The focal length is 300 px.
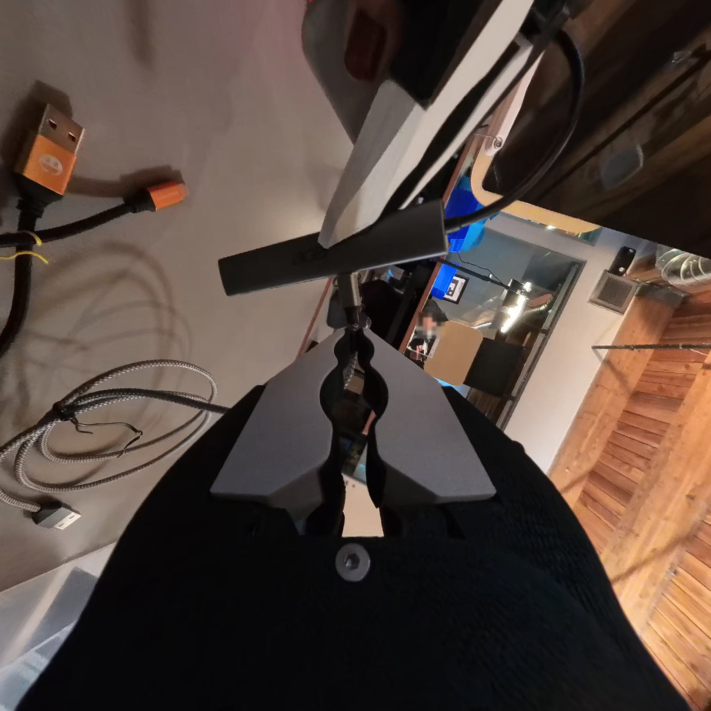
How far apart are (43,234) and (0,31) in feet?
0.208

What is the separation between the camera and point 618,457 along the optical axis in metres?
3.210

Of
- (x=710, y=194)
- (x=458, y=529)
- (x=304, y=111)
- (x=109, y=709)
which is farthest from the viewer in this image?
(x=710, y=194)

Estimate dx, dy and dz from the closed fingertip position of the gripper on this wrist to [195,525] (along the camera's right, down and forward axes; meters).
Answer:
(-0.032, 0.047, -0.094)

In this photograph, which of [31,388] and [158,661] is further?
[31,388]

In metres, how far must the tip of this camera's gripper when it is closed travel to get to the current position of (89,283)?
0.142

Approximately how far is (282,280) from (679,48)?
1.802 ft

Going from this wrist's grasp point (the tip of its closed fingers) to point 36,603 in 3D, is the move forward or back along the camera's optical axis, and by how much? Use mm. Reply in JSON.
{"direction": "forward", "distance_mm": 41}

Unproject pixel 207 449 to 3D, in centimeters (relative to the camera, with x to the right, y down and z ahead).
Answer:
(-3.7, 2.4, 7.5)

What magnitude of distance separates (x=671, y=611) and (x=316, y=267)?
369.7 centimetres

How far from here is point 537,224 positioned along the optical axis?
362.7 cm

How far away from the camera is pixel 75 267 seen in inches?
5.83

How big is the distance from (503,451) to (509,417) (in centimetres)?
418.2

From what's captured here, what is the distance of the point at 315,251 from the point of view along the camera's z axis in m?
0.141

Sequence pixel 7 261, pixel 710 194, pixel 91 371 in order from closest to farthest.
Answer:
pixel 7 261, pixel 91 371, pixel 710 194

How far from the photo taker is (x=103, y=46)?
4.88 inches

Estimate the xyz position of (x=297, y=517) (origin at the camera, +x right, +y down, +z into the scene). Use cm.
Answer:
(-1.4, 3.8, 7.1)

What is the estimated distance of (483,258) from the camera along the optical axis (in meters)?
3.836

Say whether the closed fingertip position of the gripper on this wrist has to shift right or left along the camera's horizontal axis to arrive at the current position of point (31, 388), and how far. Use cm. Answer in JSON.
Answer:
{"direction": "left", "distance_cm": 16.5}

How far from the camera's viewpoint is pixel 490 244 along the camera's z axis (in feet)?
12.493

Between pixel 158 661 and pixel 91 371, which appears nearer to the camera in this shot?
pixel 158 661

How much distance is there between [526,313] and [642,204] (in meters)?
3.909

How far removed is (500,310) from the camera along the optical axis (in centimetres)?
165.1

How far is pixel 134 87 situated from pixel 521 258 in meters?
4.371

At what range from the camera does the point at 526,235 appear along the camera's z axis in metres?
3.668

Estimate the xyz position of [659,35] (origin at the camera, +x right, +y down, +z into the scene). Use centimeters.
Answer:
(34.3, -36.1, 33.6)

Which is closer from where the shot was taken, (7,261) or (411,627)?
(411,627)
